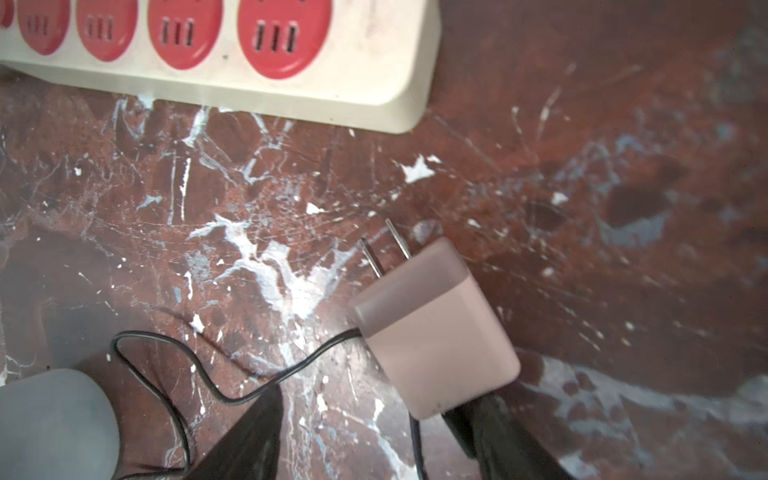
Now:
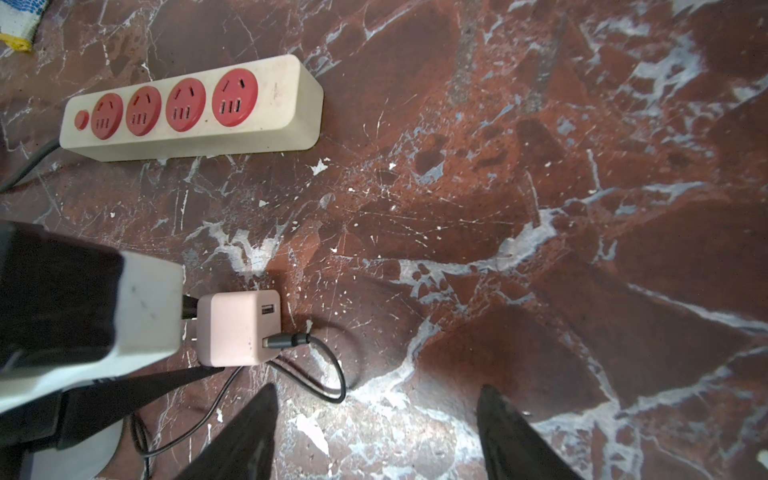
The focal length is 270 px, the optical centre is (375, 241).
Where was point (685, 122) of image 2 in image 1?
out of view
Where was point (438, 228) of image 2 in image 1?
[628, 326]
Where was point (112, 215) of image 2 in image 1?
[77, 172]
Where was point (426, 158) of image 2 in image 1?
[631, 198]
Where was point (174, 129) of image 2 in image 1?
[165, 62]
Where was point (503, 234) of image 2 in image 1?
[756, 367]
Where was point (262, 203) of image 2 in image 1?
[312, 208]
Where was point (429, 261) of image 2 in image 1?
[599, 373]
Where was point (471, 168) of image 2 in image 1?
[722, 238]
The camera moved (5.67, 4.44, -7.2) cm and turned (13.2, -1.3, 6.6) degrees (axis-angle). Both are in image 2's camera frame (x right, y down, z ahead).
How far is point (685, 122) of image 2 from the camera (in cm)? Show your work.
In image 1: out of view, so can't triangulate
Estimated depth ~ 12.5 cm
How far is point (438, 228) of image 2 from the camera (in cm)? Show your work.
In image 1: (628, 326)
Lens distortion: small
Without the rotation = (628, 326) rotated by (-13.2, 1.3, -6.6) degrees = (678, 369)
Shift in x = 678 - 438 = 240 px
Pixels from centre = 678 - 375 = 303 px
Depth = (focal length * move right - pixels from centre * move ahead) / shift = (270 * 5.67 - 303 * (-7.2)) / 240 = (1530.9 - (-2181.6)) / 240 = 3712.5 / 240 = 15.5 cm
